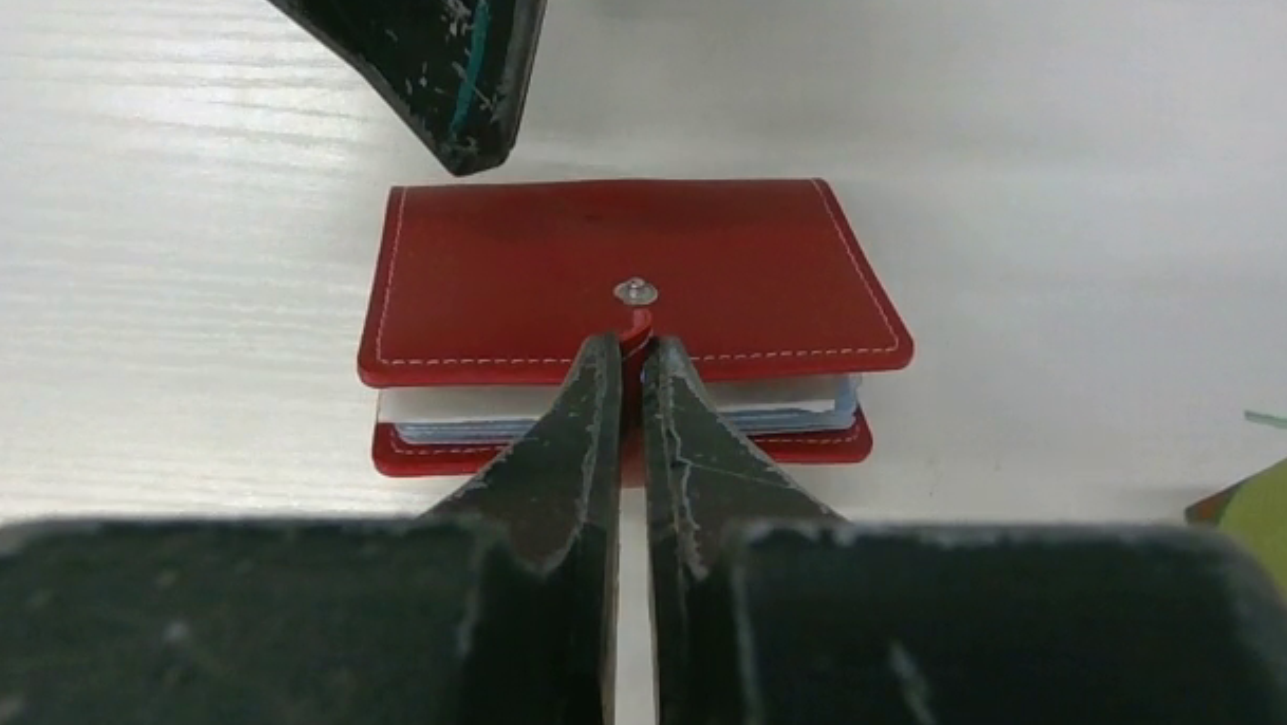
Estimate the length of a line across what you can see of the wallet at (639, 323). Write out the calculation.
Physical size ≈ 10.2 cm
Opposite edges: (363, 331), (898, 317)
Size in the image = √((898 - 363)² + (331 - 317)²) = 535 px
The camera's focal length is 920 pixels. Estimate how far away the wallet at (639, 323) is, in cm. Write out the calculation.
Distance from the camera = focal length · physical size / size in the image = 920 · 10.2 / 535 = 17.5 cm
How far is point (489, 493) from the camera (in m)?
0.08
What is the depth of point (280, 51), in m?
0.23
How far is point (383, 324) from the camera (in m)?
0.17
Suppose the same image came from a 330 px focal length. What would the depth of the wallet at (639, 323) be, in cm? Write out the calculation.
Distance from the camera = focal length · physical size / size in the image = 330 · 10.2 / 535 = 6.3 cm
